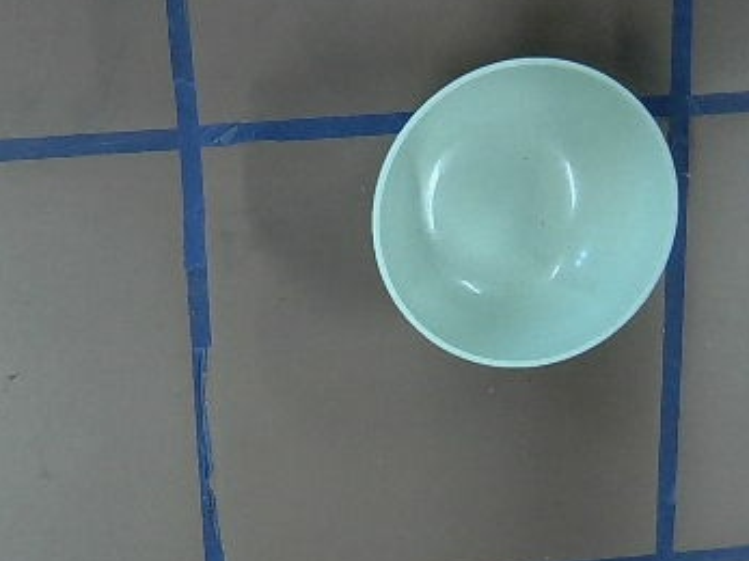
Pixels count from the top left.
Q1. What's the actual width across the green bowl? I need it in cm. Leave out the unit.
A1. 13.2

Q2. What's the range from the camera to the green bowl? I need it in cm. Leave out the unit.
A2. 48.7

